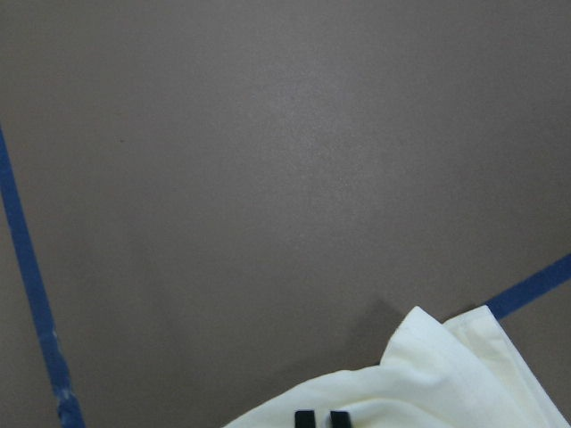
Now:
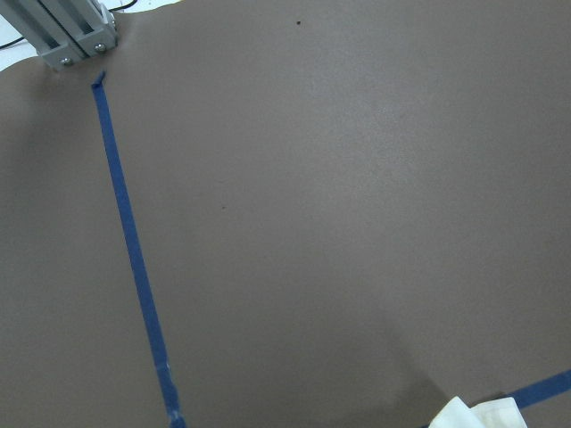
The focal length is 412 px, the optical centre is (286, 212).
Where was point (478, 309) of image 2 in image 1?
[433, 214]
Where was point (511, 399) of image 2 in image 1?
[485, 307]
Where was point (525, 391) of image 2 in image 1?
[499, 299]
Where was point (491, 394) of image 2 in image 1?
[460, 308]
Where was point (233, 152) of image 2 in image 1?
[133, 79]
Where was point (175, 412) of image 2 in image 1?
[64, 391]
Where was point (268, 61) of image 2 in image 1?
out of view
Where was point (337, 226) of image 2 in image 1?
[260, 144]
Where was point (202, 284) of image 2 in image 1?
[98, 230]
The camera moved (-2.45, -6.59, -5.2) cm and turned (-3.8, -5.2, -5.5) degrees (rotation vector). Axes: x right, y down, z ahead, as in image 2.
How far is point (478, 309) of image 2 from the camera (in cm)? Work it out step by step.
Same point in image 1: (433, 214)
Lens distortion: small
Without the rotation = (433, 214) rotated by (3.8, 5.2, 5.5) degrees = (477, 203)
Parallax in y = 203 - 309 = -106 px
Pixels from centre = 203 - 212 = -9 px
Depth = (focal length * move down - pixels from centre * move ahead) / parallax = (412 * (-6.59) - (-9) * (-5.2)) / (-106) = (-2715.08 - 46.8) / (-106) = -2761.88 / (-106) = 26.1 cm
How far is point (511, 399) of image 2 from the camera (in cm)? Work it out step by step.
Same point in image 1: (485, 307)
Lens distortion: small
Without the rotation = (485, 307) rotated by (3.8, 5.2, 5.5) degrees = (521, 303)
Parallax in y = 303 - 399 = -96 px
Pixels from centre = 303 - 212 = 91 px
Depth = (focal length * move down - pixels from centre * move ahead) / parallax = (412 * (-6.59) - 91 * (-5.2)) / (-96) = (-2715.08 - (-473.2)) / (-96) = -2241.88 / (-96) = 23.4 cm
